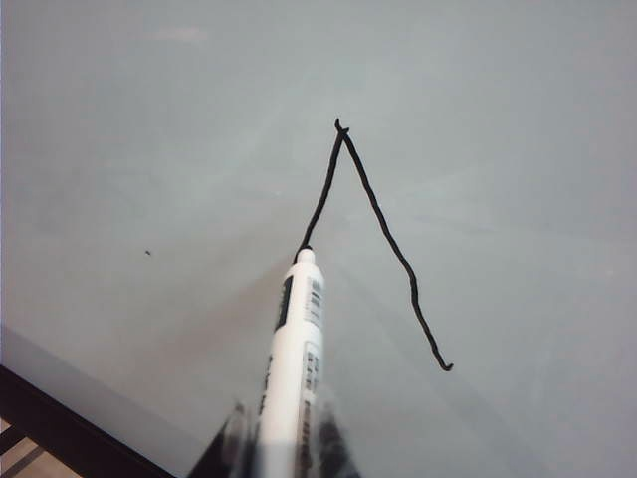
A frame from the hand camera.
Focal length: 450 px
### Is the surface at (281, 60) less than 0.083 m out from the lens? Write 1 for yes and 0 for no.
0

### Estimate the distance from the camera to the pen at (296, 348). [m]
0.114 m

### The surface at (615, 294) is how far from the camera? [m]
0.148 m

